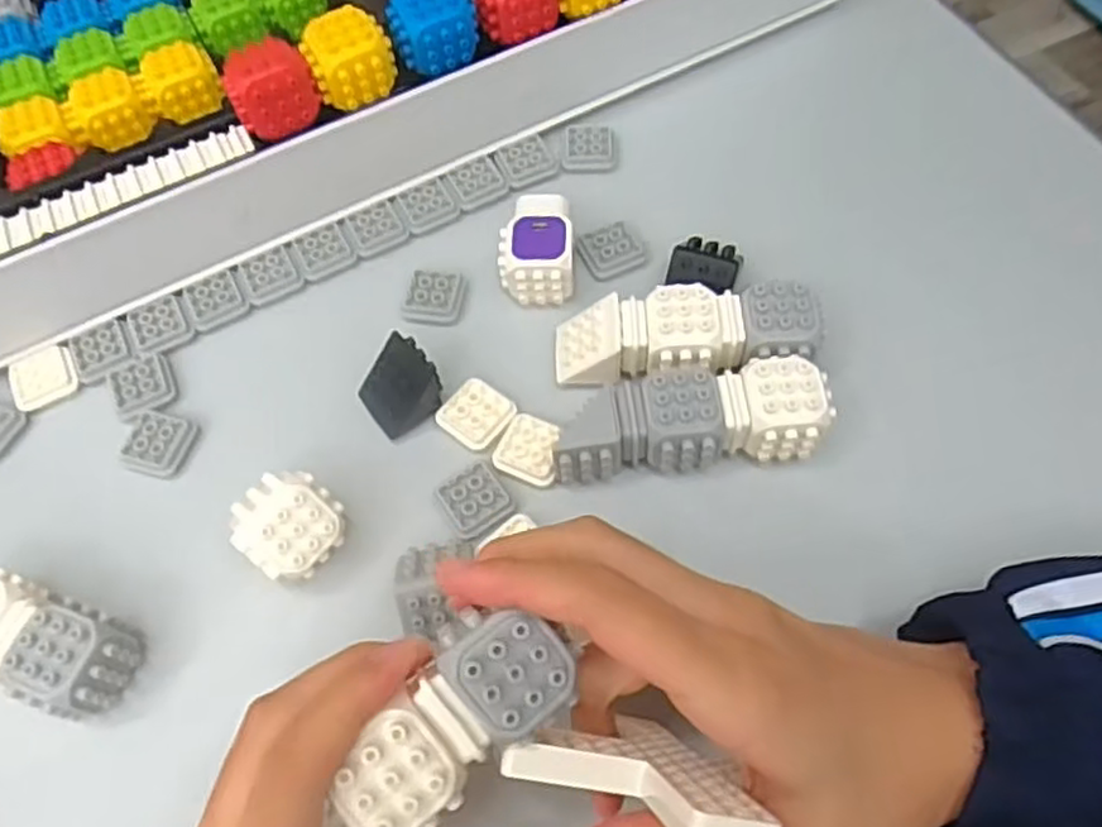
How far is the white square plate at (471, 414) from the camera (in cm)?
36.0
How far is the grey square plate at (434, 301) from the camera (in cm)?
39.1
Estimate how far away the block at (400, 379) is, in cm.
35.7
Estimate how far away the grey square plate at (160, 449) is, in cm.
36.4
